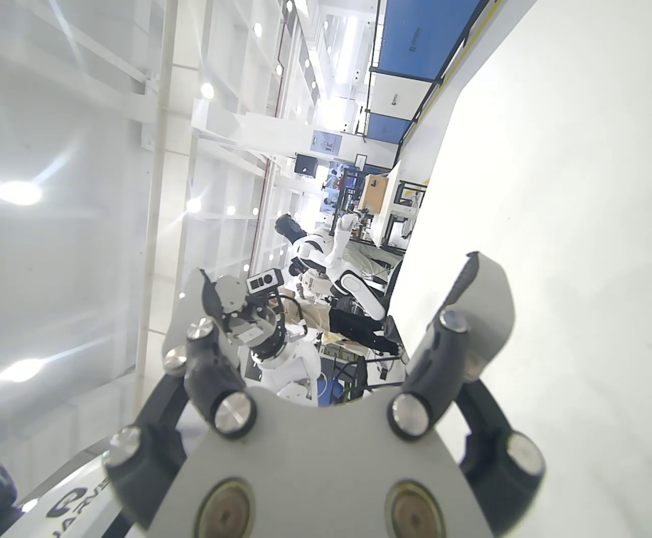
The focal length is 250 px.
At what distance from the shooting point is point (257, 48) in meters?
3.83

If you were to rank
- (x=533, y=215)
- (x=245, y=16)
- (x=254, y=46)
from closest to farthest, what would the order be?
1. (x=533, y=215)
2. (x=245, y=16)
3. (x=254, y=46)

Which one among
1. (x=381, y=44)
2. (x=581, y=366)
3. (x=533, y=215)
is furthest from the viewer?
(x=381, y=44)

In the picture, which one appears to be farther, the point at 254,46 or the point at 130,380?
the point at 254,46

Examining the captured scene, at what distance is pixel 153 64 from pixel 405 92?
329.2 cm

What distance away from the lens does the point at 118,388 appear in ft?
10.51

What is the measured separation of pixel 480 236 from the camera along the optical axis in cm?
30.9

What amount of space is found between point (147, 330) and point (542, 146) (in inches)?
173.79

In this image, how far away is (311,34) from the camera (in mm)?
4262

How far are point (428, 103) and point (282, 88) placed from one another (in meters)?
2.85

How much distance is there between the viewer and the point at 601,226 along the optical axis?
6.31 inches

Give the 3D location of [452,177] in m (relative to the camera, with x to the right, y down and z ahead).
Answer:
(0.239, -0.157, 0.452)

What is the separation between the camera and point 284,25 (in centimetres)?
418.4

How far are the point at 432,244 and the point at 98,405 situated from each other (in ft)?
15.09

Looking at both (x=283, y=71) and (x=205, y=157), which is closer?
(x=205, y=157)

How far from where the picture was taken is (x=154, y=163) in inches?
110.43

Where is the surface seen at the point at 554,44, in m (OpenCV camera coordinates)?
(0.246, -0.235, 0.251)

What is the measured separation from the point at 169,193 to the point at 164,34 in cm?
171.6

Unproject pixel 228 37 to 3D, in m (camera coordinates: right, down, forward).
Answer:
(-1.472, -3.190, 3.284)

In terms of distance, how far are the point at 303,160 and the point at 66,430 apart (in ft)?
16.90

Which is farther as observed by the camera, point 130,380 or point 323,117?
point 323,117

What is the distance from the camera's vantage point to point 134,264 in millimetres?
3012

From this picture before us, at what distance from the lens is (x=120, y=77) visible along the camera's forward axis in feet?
7.77
